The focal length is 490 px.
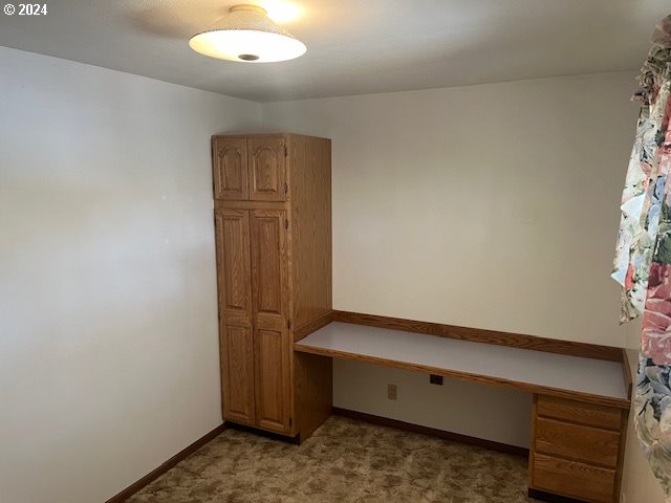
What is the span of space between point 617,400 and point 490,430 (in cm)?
110

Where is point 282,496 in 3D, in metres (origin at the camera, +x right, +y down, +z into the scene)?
(-0.32, 1.47, 2.95)

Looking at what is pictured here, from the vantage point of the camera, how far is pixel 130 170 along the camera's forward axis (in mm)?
2854

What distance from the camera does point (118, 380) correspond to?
9.37ft

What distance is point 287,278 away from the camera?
10.9 ft

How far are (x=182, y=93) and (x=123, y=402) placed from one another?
195 cm

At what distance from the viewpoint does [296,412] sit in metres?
3.45

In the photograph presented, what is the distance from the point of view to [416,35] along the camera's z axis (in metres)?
1.99

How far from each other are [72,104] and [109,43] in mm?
519

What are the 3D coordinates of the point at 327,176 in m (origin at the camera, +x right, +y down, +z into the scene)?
(-0.06, -0.56, 3.67)

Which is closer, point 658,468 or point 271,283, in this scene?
point 658,468

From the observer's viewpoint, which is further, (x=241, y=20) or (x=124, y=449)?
(x=124, y=449)

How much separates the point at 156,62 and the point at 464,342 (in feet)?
8.38

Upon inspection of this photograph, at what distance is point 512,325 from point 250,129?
239cm

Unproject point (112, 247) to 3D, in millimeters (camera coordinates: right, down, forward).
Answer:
(-1250, -21, 2768)

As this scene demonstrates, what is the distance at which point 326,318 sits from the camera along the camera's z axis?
12.4 ft

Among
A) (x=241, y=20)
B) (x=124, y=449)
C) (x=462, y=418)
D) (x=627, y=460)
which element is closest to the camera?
(x=241, y=20)

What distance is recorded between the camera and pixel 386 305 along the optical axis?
3.66m

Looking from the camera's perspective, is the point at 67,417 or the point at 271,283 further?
the point at 271,283

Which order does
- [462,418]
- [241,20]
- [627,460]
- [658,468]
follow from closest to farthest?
[658,468] < [241,20] < [627,460] < [462,418]

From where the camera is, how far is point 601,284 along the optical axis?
2.95 m

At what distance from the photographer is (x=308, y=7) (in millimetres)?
1668

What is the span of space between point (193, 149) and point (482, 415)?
8.88 feet
